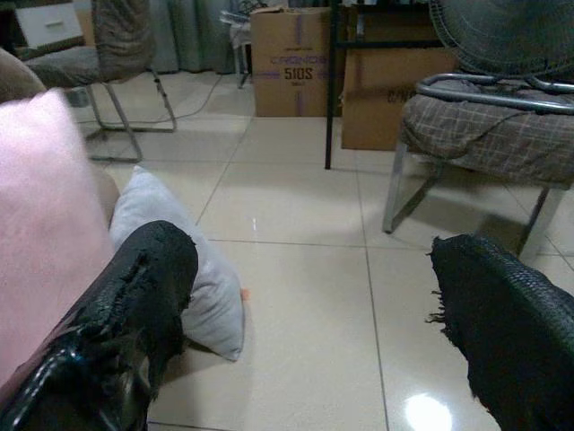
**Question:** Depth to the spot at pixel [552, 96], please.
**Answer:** 861 mm.

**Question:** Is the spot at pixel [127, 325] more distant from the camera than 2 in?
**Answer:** Yes.

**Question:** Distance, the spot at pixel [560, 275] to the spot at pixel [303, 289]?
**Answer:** 665 mm.

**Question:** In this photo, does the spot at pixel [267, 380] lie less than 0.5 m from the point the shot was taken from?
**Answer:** No.

